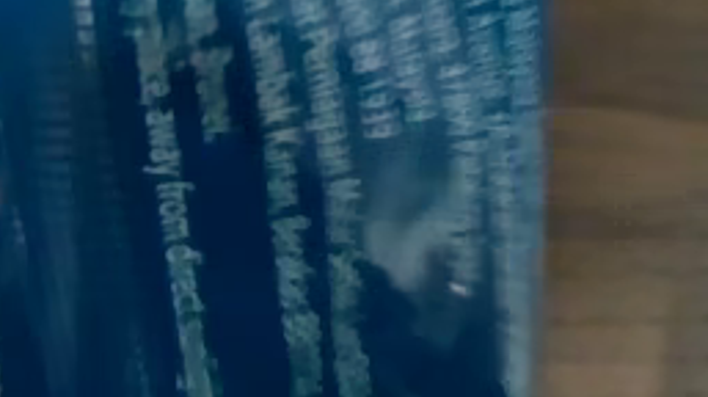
Prompt: I'd like the distance from the camera to point column 541, row 362.
1: 0.100 metres
2: 0.385 metres
3: 0.196 metres
Response: 1

Prompt: How far off is point column 637, row 150 from point column 590, row 227?
Response: 0.009 metres.

Prompt: What's the depth to point column 662, row 191?
1: 0.094 metres
2: 0.044 metres
Response: 1

Prompt: Identify whichever of point column 61, row 266 and point column 601, row 221 lies farther from the camera.
1: point column 601, row 221
2: point column 61, row 266
Response: 1

Prompt: What distance separates point column 637, row 150 from the camera?
1: 0.298 metres
2: 0.092 metres
3: 0.166 metres
4: 0.051 metres
Response: 2

Prompt: please estimate depth for point column 566, row 221
1: 0.094 metres
2: 0.049 metres
Response: 1

Prompt: Could you estimate how far point column 590, row 227 is from the camera?
1: 0.198 metres
2: 0.095 metres
3: 0.287 metres
4: 0.137 metres
Response: 2

